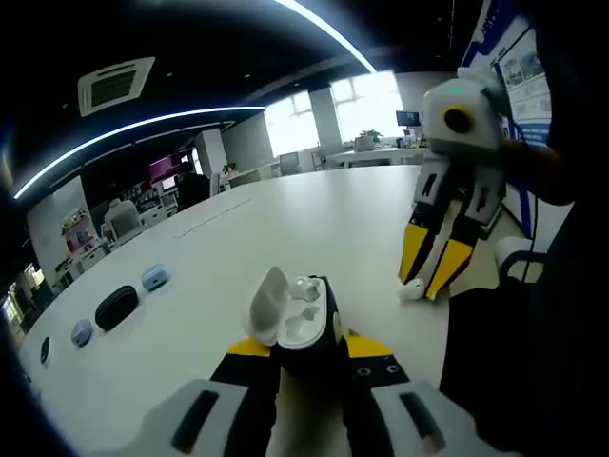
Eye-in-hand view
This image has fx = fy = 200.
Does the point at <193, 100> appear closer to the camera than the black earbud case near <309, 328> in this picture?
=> no
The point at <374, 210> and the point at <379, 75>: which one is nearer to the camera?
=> The point at <374, 210> is in front.
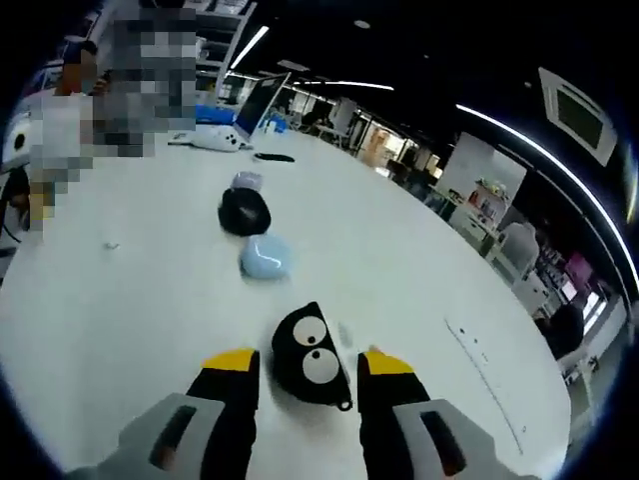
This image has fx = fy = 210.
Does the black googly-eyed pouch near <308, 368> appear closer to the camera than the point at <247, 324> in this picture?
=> yes
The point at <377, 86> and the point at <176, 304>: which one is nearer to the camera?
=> The point at <176, 304> is in front.
